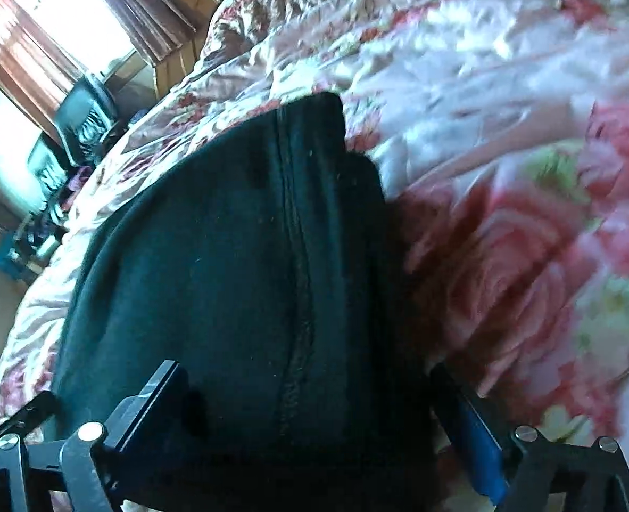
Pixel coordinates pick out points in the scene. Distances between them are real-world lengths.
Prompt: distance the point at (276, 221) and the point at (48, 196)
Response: 119.7 inches.

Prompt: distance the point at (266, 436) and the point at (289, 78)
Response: 18.3 inches.

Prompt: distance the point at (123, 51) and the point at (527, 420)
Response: 94.5 inches.

